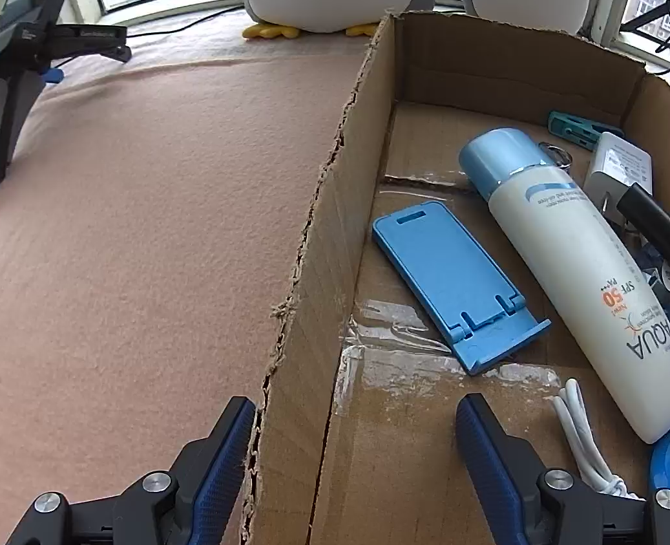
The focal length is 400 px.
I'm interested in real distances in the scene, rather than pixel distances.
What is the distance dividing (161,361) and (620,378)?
169 millimetres

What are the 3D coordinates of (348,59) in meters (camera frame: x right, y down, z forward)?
(0.009, -0.166, 0.277)

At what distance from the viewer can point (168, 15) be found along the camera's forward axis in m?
0.408

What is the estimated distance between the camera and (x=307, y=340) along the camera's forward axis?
9.3 centimetres

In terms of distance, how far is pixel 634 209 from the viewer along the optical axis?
0.137 meters

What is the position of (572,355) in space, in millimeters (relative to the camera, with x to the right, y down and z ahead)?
(89, 30, 128)

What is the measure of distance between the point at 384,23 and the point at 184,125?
144mm

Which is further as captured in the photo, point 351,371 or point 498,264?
point 498,264

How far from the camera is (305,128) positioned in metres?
0.223

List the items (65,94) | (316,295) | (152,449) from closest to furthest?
(316,295) → (152,449) → (65,94)

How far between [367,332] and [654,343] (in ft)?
0.342

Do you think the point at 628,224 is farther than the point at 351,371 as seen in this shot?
Yes

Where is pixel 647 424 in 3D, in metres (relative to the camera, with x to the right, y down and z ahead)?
(0.102, 0.048, 0.093)

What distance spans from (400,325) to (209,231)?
0.100 meters

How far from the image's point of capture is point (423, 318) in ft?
0.467

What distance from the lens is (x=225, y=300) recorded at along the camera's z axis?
15.9 cm

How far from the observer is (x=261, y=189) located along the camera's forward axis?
7.67 inches

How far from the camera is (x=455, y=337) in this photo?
131mm

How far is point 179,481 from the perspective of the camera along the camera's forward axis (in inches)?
2.88

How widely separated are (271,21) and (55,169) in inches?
8.92

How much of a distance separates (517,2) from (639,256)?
265mm

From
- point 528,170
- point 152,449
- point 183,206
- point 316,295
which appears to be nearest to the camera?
point 316,295
